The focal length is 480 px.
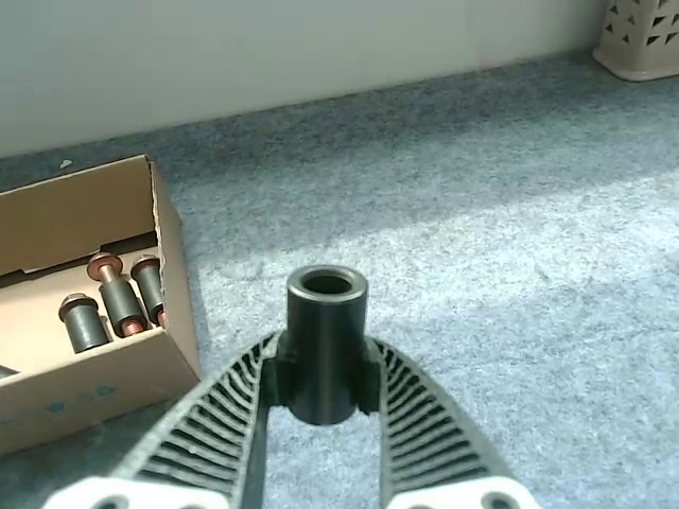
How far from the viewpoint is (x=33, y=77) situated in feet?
1.305

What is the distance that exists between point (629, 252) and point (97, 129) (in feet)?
1.437

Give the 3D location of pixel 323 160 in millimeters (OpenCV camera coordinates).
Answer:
(-23, -76, 383)

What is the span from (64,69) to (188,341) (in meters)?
0.290

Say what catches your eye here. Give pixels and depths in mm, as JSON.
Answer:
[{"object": "sleeve", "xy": [326, 317], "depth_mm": 110}]

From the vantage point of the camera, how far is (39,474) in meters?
0.226

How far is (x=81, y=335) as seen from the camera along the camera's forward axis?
259 millimetres

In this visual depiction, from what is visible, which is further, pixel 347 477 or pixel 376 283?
pixel 376 283

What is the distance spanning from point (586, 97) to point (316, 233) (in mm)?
268

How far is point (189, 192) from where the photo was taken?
37.1 cm

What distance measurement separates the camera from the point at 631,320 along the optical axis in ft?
0.828

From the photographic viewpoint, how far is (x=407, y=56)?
0.443 metres

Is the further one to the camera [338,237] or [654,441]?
[338,237]

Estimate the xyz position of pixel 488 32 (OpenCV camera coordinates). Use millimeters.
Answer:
(125, -204, 440)

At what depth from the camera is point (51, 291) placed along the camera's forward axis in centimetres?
30.9

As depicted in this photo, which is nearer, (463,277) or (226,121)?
(463,277)

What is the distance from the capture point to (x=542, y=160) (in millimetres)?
354

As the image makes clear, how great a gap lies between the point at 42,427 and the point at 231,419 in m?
0.190
